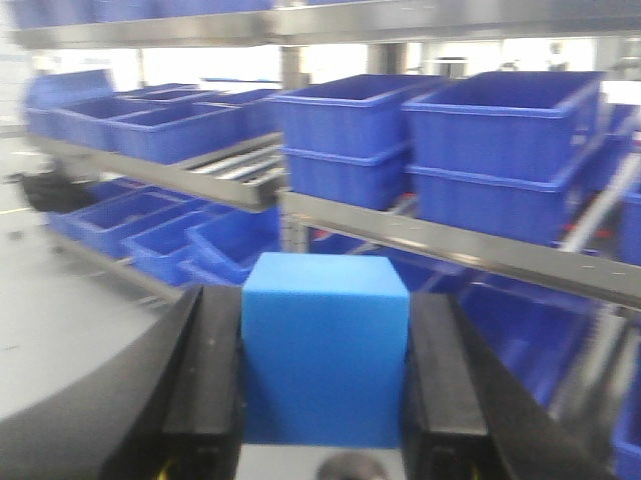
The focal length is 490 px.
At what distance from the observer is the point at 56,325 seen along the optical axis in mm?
2757

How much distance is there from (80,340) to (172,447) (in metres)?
2.879

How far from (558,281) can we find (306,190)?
68.3 centimetres

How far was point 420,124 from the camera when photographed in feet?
3.698

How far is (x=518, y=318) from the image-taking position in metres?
1.828

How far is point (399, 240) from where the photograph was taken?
4.417ft

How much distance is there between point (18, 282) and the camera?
316.4 centimetres

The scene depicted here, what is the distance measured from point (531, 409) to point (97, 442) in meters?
0.063

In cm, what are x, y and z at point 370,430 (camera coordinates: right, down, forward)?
(1.3, 4.5, 10.5)

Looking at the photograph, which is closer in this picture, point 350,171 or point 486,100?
point 350,171

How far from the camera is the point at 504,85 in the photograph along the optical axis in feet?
4.980

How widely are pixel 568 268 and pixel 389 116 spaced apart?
1.762 ft

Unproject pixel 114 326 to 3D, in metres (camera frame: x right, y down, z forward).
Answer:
(-1.053, 0.590, 2.718)

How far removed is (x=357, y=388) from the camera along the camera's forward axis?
101 mm

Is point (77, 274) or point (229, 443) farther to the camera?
point (77, 274)

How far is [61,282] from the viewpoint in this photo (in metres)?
3.157

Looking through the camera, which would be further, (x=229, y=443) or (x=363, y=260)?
(x=363, y=260)
